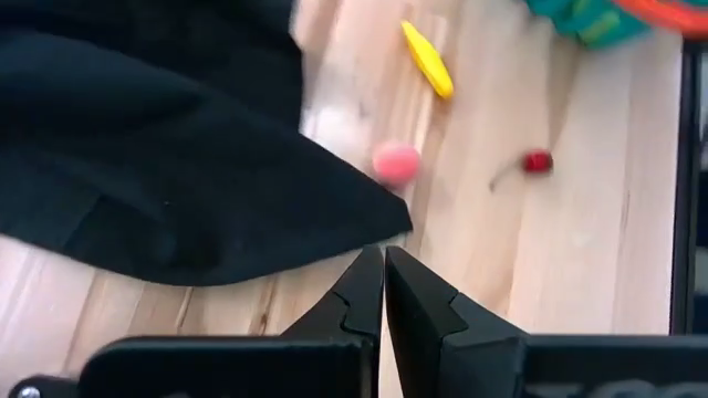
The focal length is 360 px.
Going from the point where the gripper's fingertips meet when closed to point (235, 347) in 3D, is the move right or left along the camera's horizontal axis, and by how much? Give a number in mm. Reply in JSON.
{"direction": "left", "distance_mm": 22}

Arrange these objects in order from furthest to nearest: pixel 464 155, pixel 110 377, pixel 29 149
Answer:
pixel 464 155
pixel 29 149
pixel 110 377

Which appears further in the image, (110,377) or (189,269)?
(189,269)

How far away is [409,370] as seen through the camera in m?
0.080

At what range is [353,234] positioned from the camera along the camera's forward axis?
232 mm

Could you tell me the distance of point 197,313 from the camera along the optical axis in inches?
8.83

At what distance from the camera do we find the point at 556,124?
0.296 metres

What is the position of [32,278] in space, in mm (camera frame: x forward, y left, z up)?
(213, 195, -46)

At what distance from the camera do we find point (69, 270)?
0.216 metres

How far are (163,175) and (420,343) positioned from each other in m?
0.200

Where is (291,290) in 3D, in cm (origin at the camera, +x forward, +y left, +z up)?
(23.8, 4.3, -5.9)

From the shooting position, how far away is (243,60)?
246 mm

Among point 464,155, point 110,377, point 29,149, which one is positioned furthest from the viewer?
point 464,155

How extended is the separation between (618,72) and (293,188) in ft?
1.008

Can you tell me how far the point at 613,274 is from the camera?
11.15 inches

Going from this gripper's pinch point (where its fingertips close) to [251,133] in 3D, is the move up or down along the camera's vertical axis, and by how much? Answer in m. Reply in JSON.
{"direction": "up", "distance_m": 0.062}

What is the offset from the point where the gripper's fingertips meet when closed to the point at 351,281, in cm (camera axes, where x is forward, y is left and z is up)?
(-3.0, 1.1, 0.1)

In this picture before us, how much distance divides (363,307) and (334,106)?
218 mm

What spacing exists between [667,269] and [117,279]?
410mm

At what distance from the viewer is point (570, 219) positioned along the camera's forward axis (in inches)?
11.19

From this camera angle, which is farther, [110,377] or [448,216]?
[448,216]

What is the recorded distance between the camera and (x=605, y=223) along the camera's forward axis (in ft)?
0.948

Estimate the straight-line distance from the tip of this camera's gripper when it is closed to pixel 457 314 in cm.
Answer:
4.5

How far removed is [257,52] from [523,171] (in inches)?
8.65

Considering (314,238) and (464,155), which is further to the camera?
(464,155)

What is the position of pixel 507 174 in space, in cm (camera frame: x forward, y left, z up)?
(28.1, -11.9, 2.2)

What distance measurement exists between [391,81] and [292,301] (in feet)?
0.584
